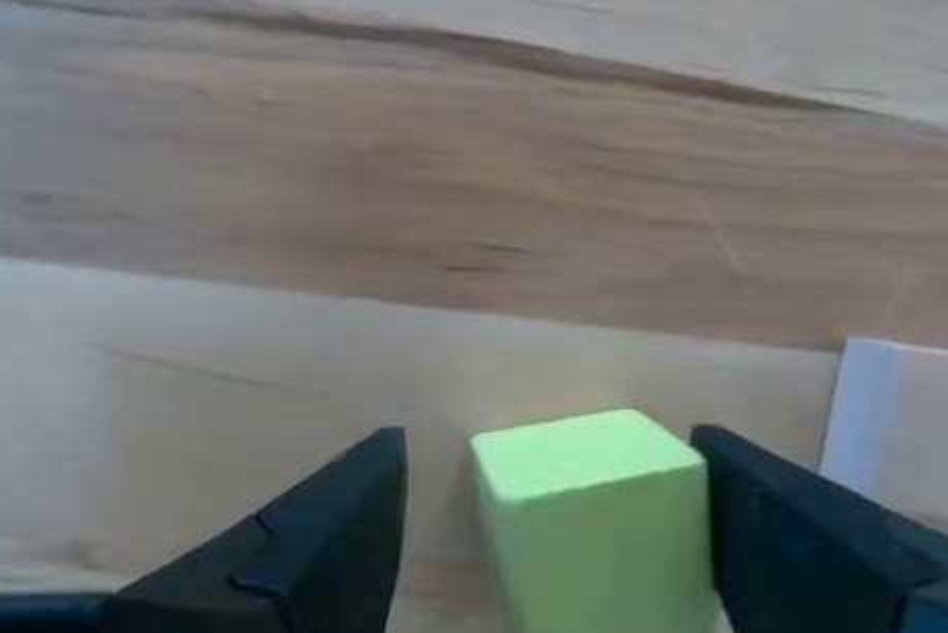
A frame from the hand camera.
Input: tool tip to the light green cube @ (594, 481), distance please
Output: 0.017 meters.
